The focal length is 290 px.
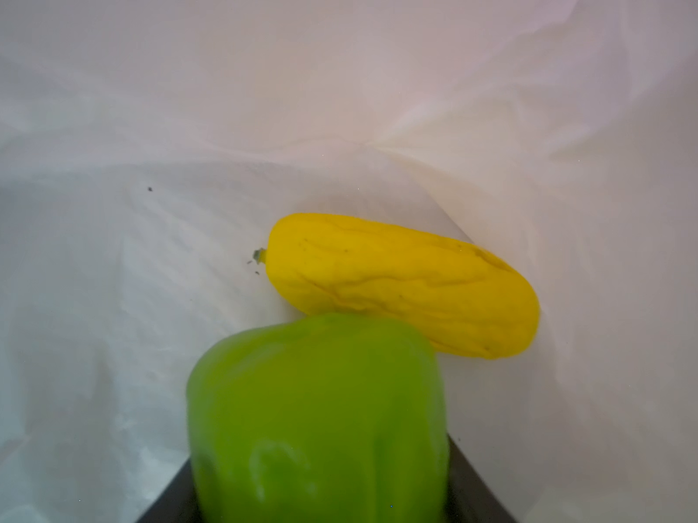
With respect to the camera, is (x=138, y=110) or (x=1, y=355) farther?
(x=138, y=110)

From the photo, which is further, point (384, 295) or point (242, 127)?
point (242, 127)

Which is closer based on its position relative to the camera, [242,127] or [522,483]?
[522,483]

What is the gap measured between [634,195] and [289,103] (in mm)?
236

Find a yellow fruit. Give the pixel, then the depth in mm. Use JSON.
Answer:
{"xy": [405, 286], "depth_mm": 122}

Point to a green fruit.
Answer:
[316, 416]

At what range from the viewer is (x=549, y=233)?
18.9cm

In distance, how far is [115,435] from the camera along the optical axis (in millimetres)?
116

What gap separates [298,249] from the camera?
124mm

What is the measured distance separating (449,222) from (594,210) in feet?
0.337

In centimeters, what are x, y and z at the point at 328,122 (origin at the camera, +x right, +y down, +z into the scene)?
(-1.3, -8.1, 18.0)

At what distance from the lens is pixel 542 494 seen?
146 mm

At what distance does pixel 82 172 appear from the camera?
0.140 metres

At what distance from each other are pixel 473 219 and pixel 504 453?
0.372 ft

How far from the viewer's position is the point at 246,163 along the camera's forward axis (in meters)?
0.160

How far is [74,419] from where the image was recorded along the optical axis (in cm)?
11.5

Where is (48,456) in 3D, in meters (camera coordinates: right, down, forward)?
(-0.120, 0.073, 0.110)

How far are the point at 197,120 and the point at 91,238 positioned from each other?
8.1cm

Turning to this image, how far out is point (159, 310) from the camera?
131 millimetres
